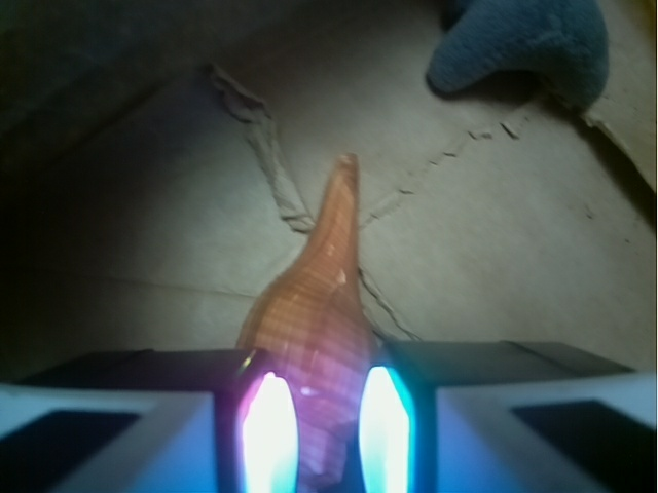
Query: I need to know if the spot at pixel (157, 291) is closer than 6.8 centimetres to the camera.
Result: no
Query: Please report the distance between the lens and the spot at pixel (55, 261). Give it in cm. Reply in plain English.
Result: The depth of the spot at pixel (55, 261) is 13.5 centimetres.
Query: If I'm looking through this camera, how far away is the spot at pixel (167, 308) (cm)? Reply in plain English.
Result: The distance between the lens and the spot at pixel (167, 308) is 12.7 centimetres.
